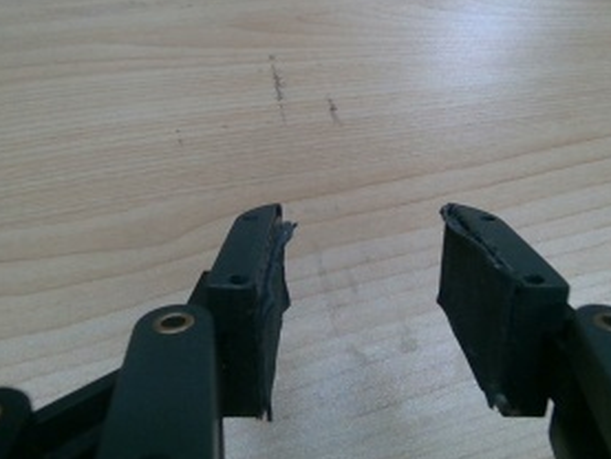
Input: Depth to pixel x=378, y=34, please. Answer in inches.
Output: 8.9 in
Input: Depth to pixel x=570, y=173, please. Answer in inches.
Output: 7.3 in
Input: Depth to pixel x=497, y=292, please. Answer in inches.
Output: 3.1 in
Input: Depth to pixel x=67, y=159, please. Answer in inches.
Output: 7.3 in
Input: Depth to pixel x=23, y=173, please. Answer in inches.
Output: 7.1 in
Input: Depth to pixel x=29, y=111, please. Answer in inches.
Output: 7.8 in
